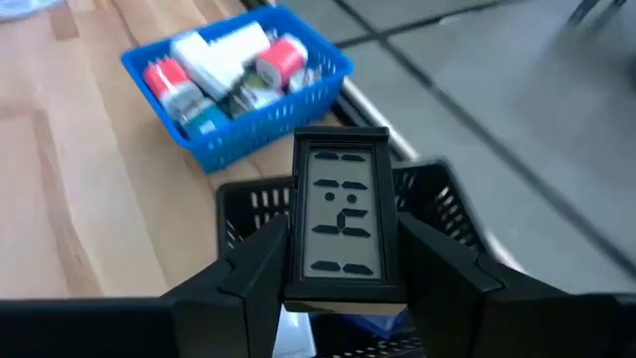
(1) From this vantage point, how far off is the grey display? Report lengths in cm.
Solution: 10 centimetres
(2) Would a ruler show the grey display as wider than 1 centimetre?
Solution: Yep
